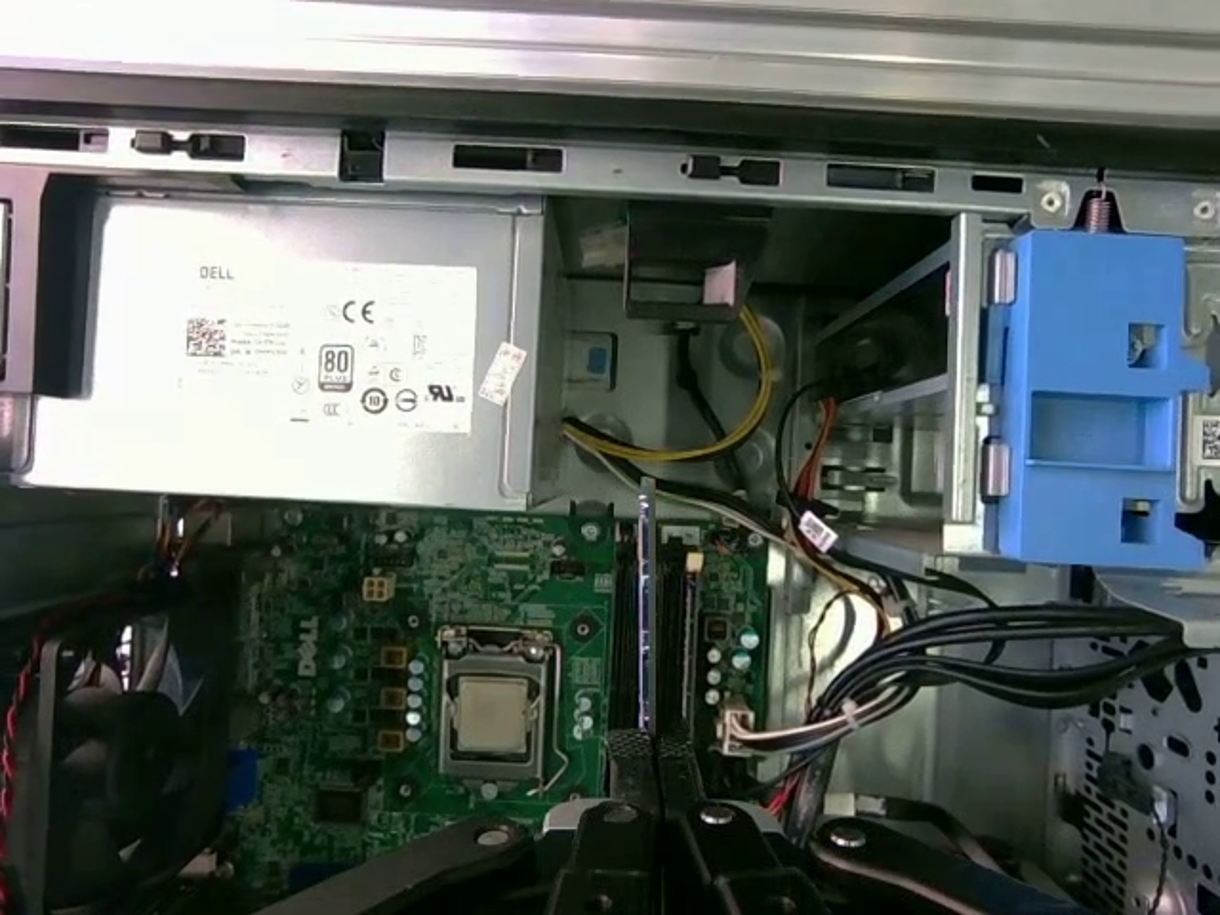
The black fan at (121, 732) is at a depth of 0.22 metres.
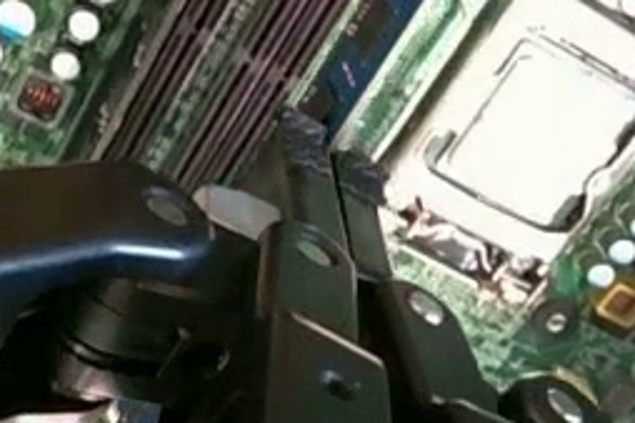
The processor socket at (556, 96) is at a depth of 0.21 metres.
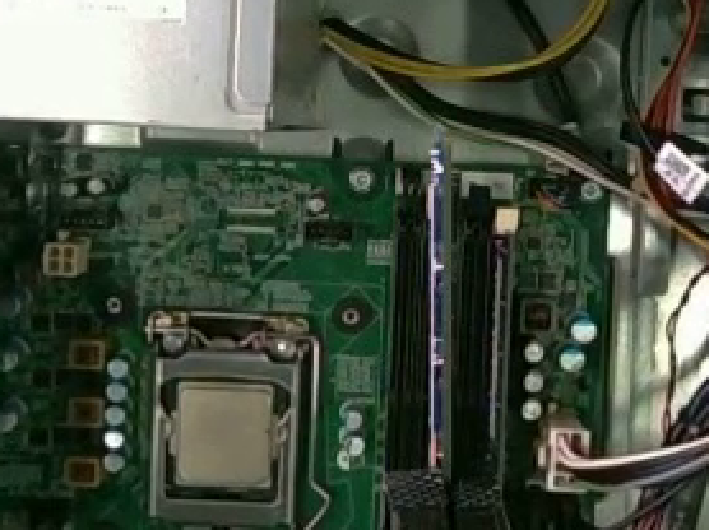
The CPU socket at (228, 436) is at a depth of 0.31 metres.
